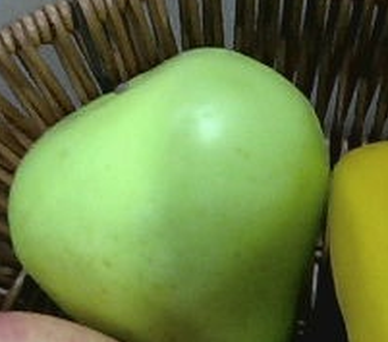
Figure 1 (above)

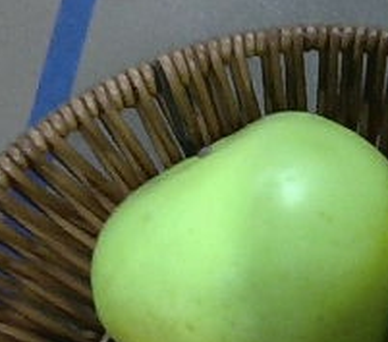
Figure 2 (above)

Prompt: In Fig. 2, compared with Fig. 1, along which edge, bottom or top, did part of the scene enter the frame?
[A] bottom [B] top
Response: B

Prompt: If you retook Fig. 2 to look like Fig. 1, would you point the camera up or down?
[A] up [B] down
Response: B

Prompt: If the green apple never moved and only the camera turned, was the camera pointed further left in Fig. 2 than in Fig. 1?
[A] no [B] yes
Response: B

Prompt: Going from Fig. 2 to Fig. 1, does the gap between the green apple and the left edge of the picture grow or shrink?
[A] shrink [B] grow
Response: A

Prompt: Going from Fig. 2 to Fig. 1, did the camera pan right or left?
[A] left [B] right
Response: B

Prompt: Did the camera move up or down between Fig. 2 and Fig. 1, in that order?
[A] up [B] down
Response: B

